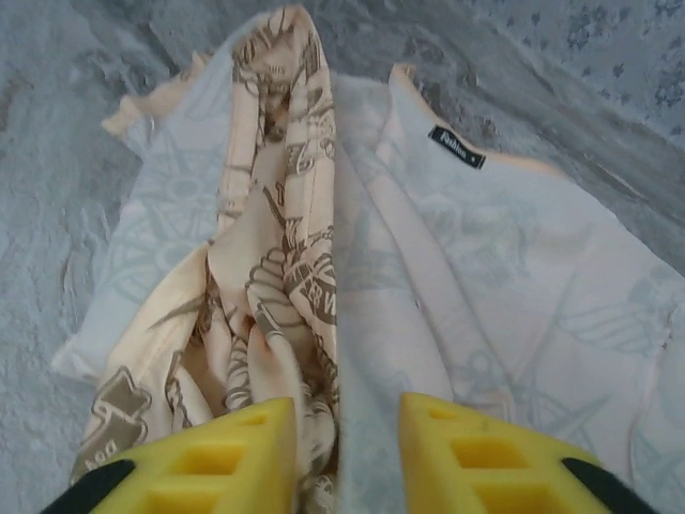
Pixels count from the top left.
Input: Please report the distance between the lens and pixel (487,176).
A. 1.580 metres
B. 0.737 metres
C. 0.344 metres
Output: C.
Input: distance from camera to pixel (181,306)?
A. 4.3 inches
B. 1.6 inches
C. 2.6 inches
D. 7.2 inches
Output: D.
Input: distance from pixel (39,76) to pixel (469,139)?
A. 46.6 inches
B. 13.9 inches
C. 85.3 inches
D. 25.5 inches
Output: B.
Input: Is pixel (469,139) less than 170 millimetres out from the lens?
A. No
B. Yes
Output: A.
